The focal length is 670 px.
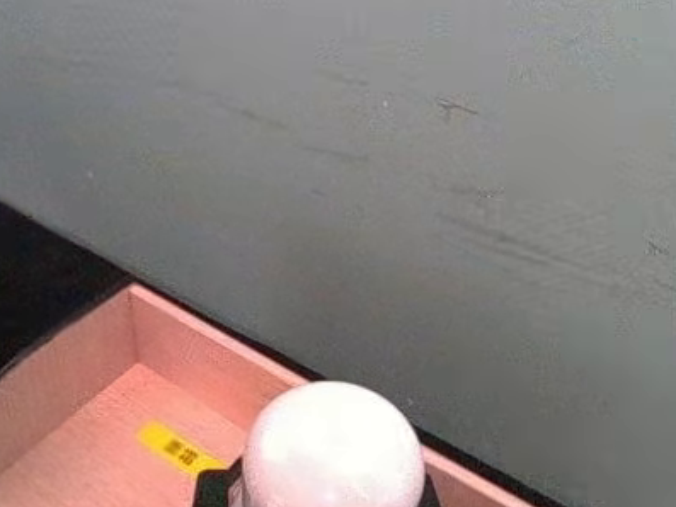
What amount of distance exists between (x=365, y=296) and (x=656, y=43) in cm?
21.2

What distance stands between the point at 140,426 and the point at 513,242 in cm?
20.8

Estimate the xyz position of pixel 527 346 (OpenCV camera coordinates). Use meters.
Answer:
(0.102, 0.051, 0.373)

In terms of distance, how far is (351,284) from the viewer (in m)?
0.420

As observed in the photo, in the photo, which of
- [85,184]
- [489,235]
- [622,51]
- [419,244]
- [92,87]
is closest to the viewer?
[622,51]

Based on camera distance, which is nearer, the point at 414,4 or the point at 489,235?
the point at 414,4

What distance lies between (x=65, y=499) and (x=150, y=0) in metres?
0.280

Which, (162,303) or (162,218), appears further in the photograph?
(162,218)

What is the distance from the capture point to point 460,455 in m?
0.439

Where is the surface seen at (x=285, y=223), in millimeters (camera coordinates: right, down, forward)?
(-34, -18, 425)

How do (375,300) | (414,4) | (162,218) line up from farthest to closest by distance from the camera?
(162,218), (375,300), (414,4)

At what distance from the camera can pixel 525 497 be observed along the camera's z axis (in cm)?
42.1

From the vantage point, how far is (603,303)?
336 mm

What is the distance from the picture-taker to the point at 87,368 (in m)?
0.320

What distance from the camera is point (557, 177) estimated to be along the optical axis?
0.317m

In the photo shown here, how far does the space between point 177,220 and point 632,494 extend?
13.33 inches

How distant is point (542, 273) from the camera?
346 mm

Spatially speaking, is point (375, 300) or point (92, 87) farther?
point (92, 87)

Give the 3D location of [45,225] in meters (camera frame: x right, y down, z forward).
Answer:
(-0.264, -0.025, 0.586)

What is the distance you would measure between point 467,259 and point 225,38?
0.181m

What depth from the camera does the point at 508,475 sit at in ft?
1.420

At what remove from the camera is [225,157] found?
42.3 cm

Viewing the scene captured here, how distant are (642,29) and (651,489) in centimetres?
24.8
